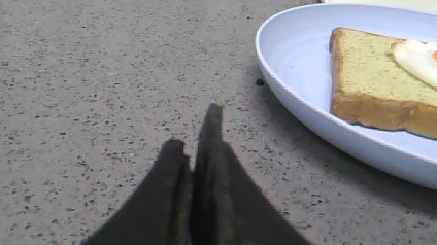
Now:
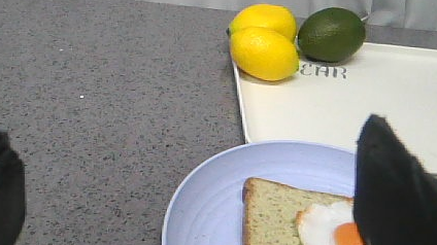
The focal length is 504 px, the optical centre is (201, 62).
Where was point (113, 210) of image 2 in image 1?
[200, 49]
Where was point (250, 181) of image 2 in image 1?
[339, 29]
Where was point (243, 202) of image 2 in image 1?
[331, 49]
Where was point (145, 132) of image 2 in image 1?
[226, 8]
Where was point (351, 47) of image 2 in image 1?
out of view
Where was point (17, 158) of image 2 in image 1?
on the gripper
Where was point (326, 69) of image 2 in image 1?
out of view
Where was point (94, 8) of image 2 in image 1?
out of view
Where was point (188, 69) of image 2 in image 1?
out of view
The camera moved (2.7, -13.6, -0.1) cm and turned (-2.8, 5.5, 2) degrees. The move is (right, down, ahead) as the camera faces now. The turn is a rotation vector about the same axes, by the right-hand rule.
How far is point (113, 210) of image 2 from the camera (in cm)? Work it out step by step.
Same point in image 1: (200, 49)
Lens distortion: small
Without the rotation = (200, 49) rotated by (2.8, -5.5, -2) degrees = (151, 25)
Parallax in y = 25 − 210 = -185 px
Pixels from centre = 25 − 62 = -37 px
Depth = (focal length × move down − pixels from centre × move ahead) / parallax = (504 × (-13.6) − (-37) × (-0.1)) / (-185) = (-6854.4 − 3.7) / (-185) = -6858.1 / (-185) = 37.1 cm
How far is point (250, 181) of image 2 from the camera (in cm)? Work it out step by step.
Same point in image 1: (339, 29)
Lens distortion: small
Without the rotation = (339, 29) rotated by (2.8, -5.5, -2) degrees = (287, 1)
Parallax in y = 1 − 181 = -180 px
Pixels from centre = 1 − 62 = -61 px
Depth = (focal length × move down − pixels from centre × move ahead) / parallax = (504 × (-13.6) − (-61) × (-0.1)) / (-180) = (-6854.4 − 6.1) / (-180) = -6860.5 / (-180) = 38.1 cm
